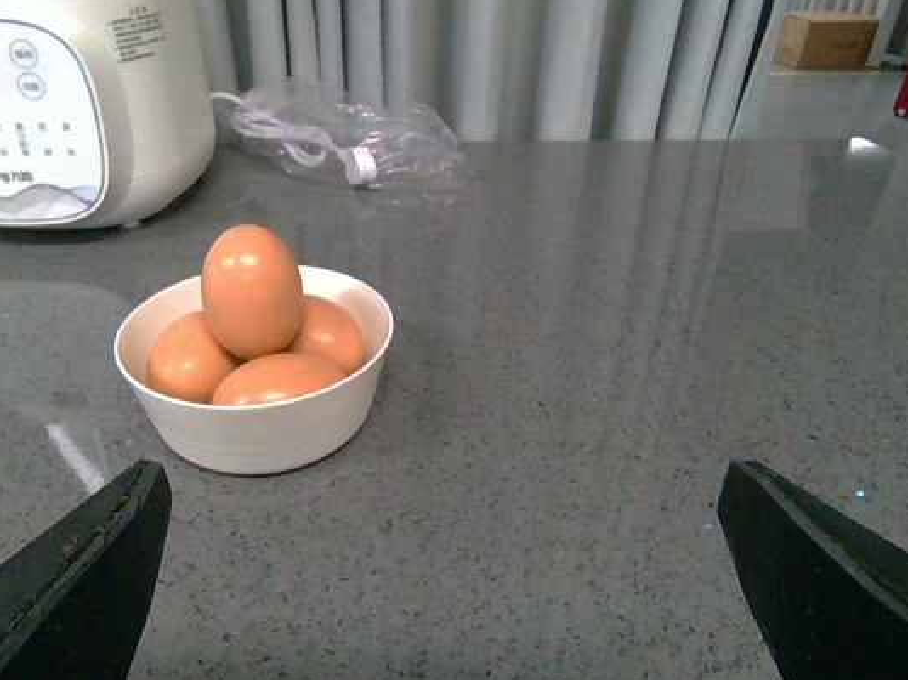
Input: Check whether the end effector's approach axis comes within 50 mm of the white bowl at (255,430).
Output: no
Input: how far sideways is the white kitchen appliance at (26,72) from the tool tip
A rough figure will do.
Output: 224 mm to the left, more or less.
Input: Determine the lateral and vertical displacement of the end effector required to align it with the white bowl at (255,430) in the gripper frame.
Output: It's 53 mm to the left and 89 mm down in the gripper's frame.
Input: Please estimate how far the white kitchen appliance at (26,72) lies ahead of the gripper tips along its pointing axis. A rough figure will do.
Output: Still 358 mm.
